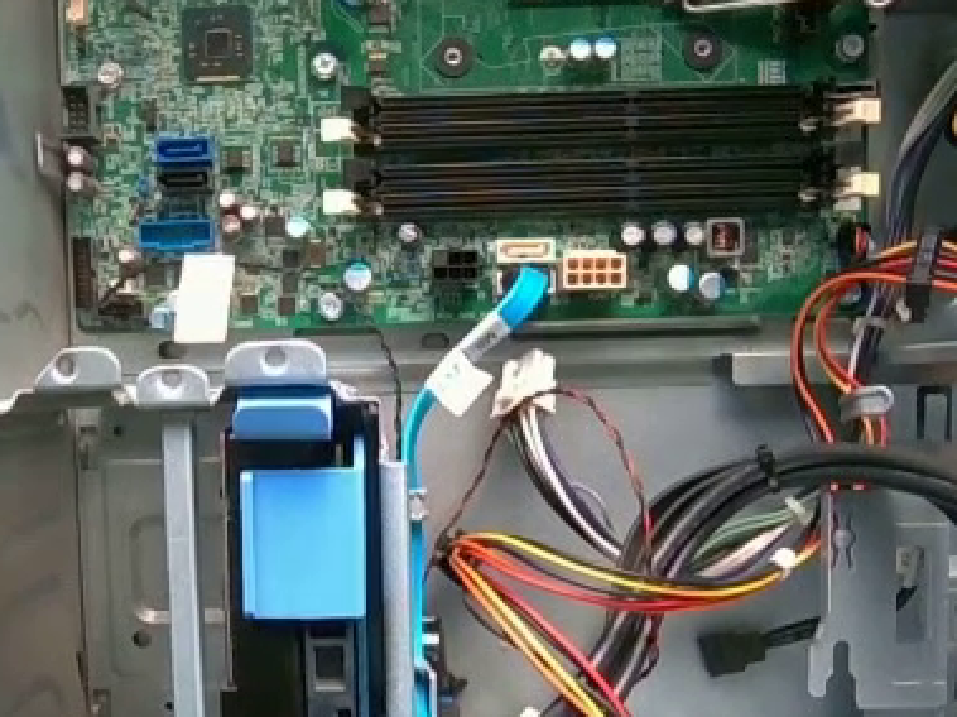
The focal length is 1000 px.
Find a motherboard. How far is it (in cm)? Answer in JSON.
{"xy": [387, 77], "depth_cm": 30.0}
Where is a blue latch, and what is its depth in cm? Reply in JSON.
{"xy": [304, 549], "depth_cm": 17.2}
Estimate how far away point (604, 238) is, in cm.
30.1
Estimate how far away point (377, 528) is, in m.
0.18
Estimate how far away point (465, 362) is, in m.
0.26
